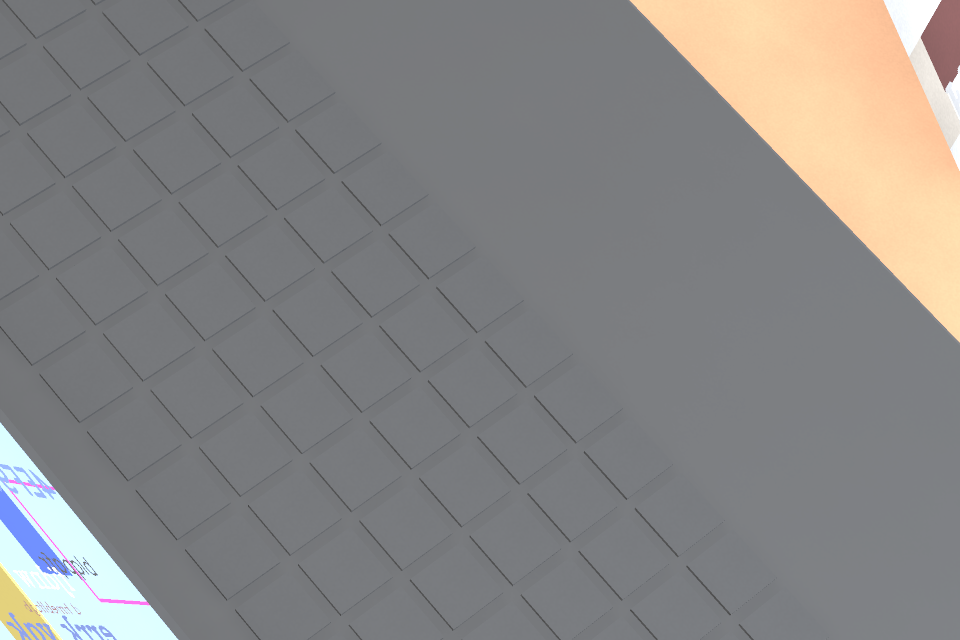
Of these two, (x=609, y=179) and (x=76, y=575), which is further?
(x=609, y=179)

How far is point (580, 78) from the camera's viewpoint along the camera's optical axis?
688 mm

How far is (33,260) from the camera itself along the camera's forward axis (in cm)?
63.3

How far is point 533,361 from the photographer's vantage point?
2.109 ft

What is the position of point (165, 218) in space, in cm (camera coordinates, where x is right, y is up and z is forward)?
(-7.9, 2.5, 64.4)

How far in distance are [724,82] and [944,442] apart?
0.405 feet

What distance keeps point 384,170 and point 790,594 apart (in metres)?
0.150

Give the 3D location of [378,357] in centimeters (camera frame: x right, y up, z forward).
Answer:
(-2.5, -0.9, 63.6)

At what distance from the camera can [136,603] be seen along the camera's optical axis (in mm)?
579

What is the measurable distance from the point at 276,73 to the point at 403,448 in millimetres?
111

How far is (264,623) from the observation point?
1.959 feet

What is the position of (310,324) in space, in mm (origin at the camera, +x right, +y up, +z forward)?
(-42, -1, 637)

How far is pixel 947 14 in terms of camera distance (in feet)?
2.293

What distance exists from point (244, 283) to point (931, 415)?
179mm

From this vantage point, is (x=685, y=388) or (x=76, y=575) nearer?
(x=76, y=575)

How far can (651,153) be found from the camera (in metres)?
0.680

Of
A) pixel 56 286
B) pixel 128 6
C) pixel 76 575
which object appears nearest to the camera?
pixel 76 575

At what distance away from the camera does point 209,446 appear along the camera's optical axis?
0.616 m

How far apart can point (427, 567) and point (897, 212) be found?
178 millimetres

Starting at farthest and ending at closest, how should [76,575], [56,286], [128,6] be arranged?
1. [128,6]
2. [56,286]
3. [76,575]

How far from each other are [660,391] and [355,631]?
0.104 m

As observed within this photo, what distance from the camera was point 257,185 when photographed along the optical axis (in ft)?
2.142

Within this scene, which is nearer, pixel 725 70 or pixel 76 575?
pixel 76 575
